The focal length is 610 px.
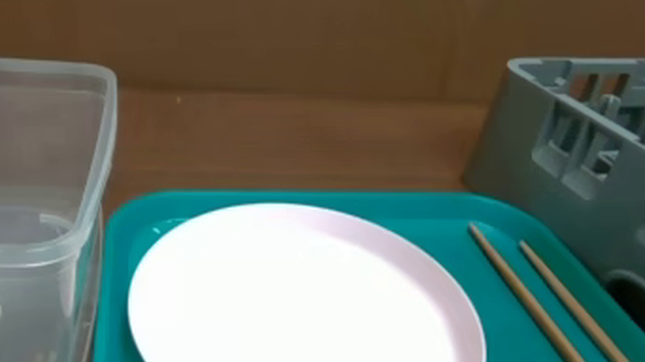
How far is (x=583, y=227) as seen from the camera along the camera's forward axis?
0.427 m

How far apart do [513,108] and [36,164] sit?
0.343 meters

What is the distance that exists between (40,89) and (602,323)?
35.9cm

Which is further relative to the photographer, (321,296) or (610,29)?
(610,29)

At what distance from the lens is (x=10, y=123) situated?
34.6cm

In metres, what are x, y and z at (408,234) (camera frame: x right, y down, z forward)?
(0.058, 0.037, 0.438)

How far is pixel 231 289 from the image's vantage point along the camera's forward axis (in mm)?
348

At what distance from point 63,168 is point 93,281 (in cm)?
8.3

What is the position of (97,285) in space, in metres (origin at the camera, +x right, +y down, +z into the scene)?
(-0.126, 0.058, 0.328)

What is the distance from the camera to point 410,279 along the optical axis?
375 mm

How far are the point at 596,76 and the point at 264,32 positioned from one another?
11.44 inches

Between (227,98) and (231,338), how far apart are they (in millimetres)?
325

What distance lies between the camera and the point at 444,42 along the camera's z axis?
638mm

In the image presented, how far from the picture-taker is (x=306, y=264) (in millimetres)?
380

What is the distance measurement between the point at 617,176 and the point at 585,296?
0.253ft

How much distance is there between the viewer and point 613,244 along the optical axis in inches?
16.03

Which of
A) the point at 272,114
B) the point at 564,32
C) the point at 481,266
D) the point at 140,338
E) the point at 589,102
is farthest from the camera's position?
the point at 564,32

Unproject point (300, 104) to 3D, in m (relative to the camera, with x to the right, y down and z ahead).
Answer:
(-0.023, -0.076, 0.613)

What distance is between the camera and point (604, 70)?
53.4 cm

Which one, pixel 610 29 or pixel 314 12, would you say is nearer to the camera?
pixel 314 12

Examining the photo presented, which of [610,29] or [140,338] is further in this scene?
[610,29]

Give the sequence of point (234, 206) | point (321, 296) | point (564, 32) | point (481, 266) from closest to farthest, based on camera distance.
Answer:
point (321, 296), point (234, 206), point (481, 266), point (564, 32)

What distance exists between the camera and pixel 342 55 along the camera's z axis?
24.44 inches
